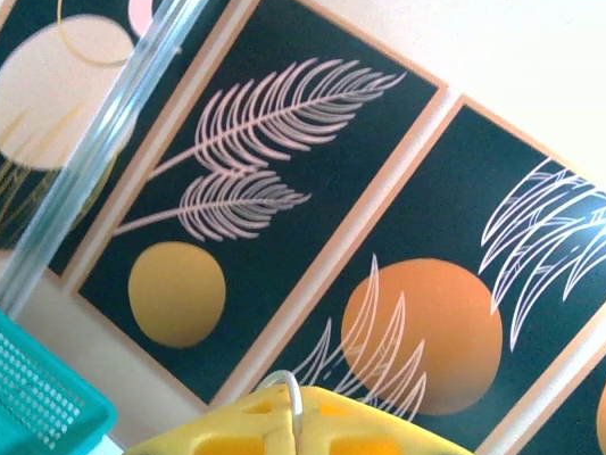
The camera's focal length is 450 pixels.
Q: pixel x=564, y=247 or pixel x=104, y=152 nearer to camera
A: pixel x=564, y=247
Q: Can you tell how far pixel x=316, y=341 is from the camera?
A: 0.69 meters
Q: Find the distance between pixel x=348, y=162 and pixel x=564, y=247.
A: 0.32 meters
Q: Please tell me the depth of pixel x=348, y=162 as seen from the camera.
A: 0.68 meters
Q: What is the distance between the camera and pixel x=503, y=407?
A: 0.64 meters
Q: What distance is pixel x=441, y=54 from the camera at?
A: 0.65 meters
